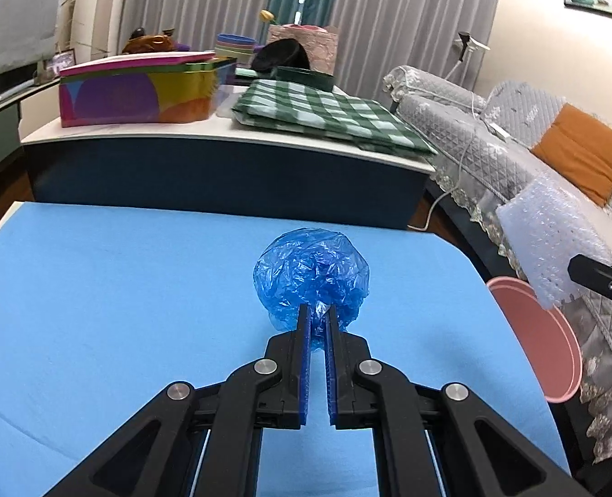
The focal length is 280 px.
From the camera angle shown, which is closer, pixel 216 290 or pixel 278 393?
pixel 278 393

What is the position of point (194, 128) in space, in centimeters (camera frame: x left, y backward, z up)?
(13.0, -28.3, 13.7)

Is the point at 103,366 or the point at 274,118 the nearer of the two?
the point at 103,366

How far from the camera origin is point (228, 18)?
141.6 centimetres

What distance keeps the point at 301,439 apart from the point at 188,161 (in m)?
0.292

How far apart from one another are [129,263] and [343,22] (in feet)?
6.973

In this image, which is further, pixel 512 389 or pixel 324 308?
pixel 512 389

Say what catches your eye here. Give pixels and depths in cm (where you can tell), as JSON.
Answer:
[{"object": "white-topped table", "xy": [146, 137], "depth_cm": 26.1}, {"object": "crumpled blue plastic bag", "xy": [312, 276], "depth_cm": 12.3}, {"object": "folded green checked cloth", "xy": [323, 114]}, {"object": "colourful box", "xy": [137, 96], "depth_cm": 25.6}]

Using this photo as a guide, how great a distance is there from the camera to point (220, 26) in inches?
57.09

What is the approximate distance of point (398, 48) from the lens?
165.7 cm

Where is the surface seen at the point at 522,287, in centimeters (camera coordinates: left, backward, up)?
(-39.8, -40.1, -7.4)

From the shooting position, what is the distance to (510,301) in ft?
1.359

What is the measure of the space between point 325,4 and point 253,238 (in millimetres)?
2021

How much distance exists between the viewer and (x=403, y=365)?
220 millimetres

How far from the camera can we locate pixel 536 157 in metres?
0.976

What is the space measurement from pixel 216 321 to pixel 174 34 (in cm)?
219.8

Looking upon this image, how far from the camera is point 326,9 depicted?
1.432 metres

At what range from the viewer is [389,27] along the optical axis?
5.063ft
